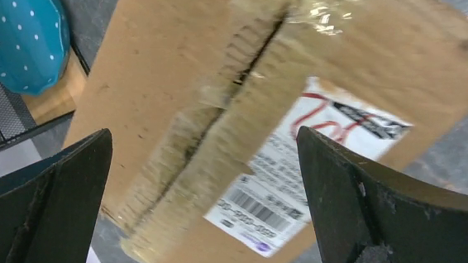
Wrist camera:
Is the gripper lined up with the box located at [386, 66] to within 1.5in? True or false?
false

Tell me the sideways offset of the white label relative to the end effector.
Laterally, the white label lies away from the gripper tips by 1.4in right.

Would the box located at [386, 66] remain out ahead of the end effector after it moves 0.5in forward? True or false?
true

